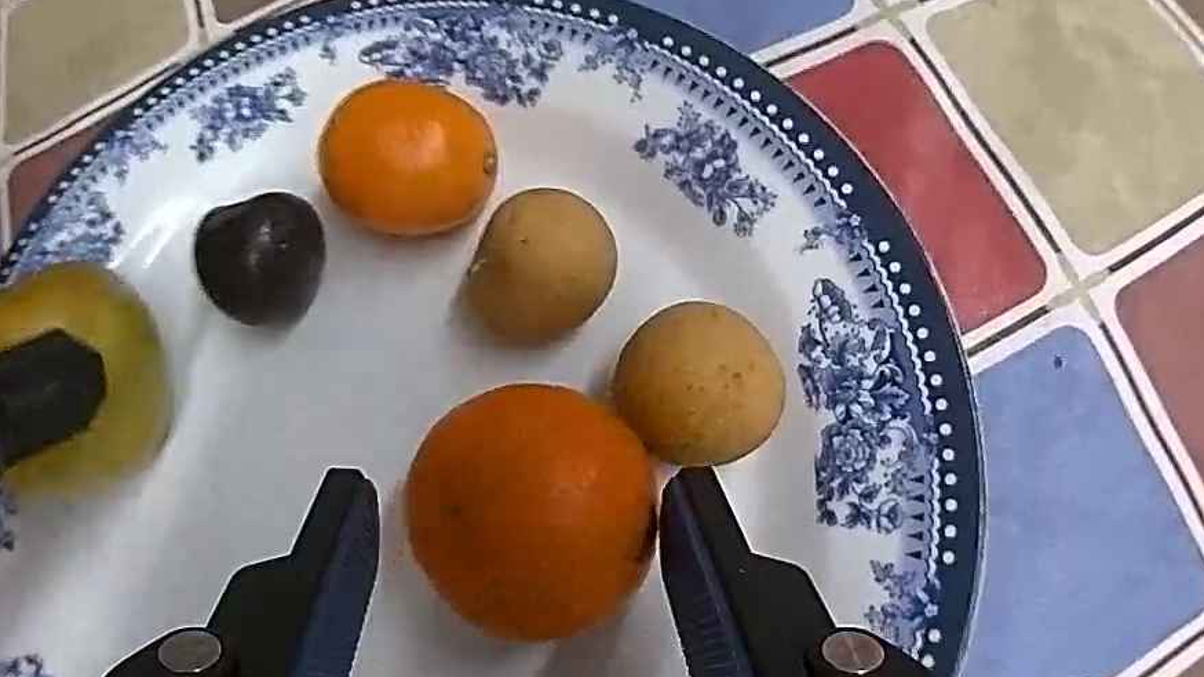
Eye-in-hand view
Question: Next: the yellow fruit seen at 547,255 or the orange seen at 532,523, which is closer to the camera? Answer in a sentence.
Answer: Pretty sure it's the orange.

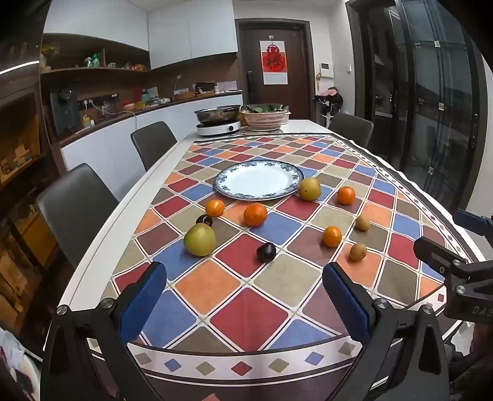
Question: Next: the pot seen at 221,114 or the larger orange seen at 255,213, which is closer to the camera? Answer in a sentence.
Answer: Pretty sure it's the larger orange.

